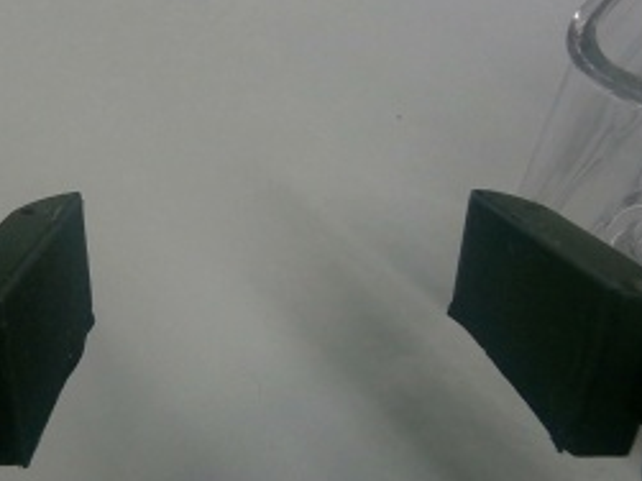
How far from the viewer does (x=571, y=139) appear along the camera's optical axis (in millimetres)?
163

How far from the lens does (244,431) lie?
14.0 centimetres

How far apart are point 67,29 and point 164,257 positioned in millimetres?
112

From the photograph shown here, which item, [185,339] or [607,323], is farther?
[185,339]

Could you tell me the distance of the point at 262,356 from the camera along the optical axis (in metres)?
0.147

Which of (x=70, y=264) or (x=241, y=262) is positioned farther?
(x=241, y=262)

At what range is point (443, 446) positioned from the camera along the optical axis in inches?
5.29

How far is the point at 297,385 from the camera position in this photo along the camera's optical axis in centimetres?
14.3

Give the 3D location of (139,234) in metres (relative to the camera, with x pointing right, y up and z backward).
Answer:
(-0.056, 0.002, -0.166)

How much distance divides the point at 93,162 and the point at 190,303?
64 millimetres

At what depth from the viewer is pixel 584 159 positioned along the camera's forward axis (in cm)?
16.0

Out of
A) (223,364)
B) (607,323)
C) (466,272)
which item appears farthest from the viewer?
(223,364)

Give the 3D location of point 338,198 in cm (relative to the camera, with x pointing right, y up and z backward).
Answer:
(0.4, 1.2, -16.4)

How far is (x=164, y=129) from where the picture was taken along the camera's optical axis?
0.181 metres

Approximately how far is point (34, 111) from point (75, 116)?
1.8 centimetres

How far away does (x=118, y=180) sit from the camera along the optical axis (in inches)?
6.89

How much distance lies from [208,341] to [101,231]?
0.052 meters

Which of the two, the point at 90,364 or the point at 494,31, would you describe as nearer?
the point at 90,364

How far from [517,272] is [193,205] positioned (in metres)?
0.104

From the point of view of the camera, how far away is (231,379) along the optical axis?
14.5cm

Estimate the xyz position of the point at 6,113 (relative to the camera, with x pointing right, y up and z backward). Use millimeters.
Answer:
(-118, 48, -193)

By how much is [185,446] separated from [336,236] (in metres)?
0.069

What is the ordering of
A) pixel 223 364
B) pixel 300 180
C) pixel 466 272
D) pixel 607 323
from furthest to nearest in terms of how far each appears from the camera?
1. pixel 300 180
2. pixel 223 364
3. pixel 466 272
4. pixel 607 323
